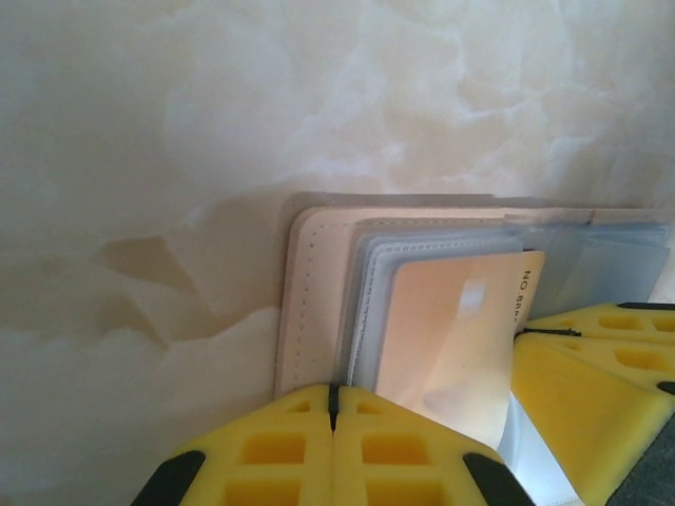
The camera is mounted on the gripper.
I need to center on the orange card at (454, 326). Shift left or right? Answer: Right.
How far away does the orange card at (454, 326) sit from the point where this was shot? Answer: 10.0 cm.
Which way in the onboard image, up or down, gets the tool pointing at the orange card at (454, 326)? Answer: Up.
